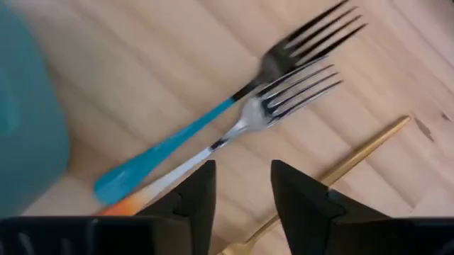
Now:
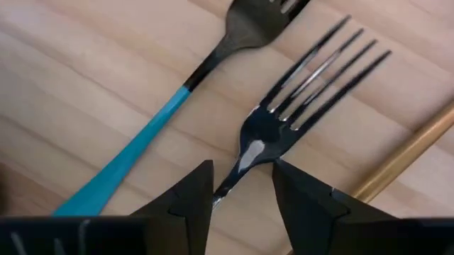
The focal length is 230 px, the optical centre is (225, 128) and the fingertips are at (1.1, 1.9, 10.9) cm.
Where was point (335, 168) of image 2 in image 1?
[308, 165]
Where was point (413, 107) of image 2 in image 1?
[357, 135]
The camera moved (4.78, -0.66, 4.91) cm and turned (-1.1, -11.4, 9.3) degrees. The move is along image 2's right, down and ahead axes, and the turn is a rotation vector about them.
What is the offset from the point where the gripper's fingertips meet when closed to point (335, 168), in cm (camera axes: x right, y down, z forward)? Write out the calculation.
Match in image 1: (308, 165)
Lens distortion: small
Without the rotation = (308, 165) rotated by (1.1, 11.4, -9.3) degrees = (369, 145)
Shift in x = 369 - 335 = 34 px
Pixels from centre = 369 - 225 = 144 px
Depth = (focal length * move right - pixels from centre * move ahead) / shift = (230 * 4.78 - 144 * 4.91) / 34 = (1099.4 - 707.04) / 34 = 392.36 / 34 = 11.5 cm
Right of the camera = (x - centre x) * depth / focal length = (335 - 225) * 11.5 / 230 = 5.5 cm
Down from the camera = (y - centre y) * depth / focal length = (168 - 128) * 11.5 / 230 = 2.0 cm
From the fingertips = (right, down, depth) - fingertips = (5.5, 2.0, 11.5) - (1.1, 1.9, 10.9) = (4.4, 0.1, 0.6) cm
Between the fingers? maybe
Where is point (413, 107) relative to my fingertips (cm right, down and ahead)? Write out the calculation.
Match in image 1: (357, 135)
Lens distortion: small, but the point shifts too little to triangulate reliably
Estimated depth ~ 10.0 cm
Right of the camera ~ 8.3 cm
Down from the camera ~ -1.0 cm
From the fingertips = (right, down, depth) - fingertips = (8.3, -1.0, 10.0) - (1.1, 1.9, 10.9) = (7.2, -2.9, -0.9) cm
Between the fingers? no
